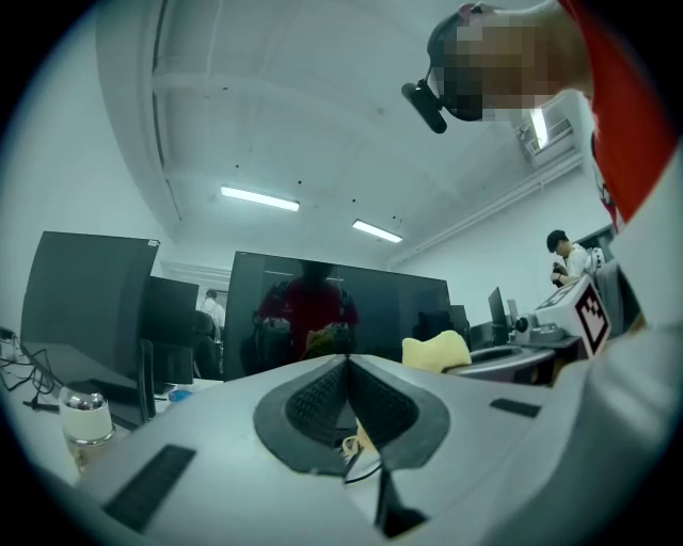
<question>Could you tell me how far apart the spot at (365, 238) and the cloth near (435, 349) really are?
A) 4.1 m
B) 17.0 m
C) 34.6 m
D) 8.3 m</question>
<answer>A</answer>
<question>Could you tell me how far apart the spot at (219, 217) and the spot at (284, 199) really are?
A) 2.0 m
B) 4.3 m
C) 3.0 m</question>
<answer>A</answer>
<question>Could you tell me how far apart the spot at (466, 328) and the spot at (459, 263) really are?
A) 2.4 m
B) 1.3 m</question>
<answer>A</answer>
<question>Could you tell me how far apart the spot at (263, 206) and the spot at (491, 240) really are?
A) 4.5 m
B) 1.0 m
C) 2.7 m
D) 1.6 m</question>
<answer>A</answer>
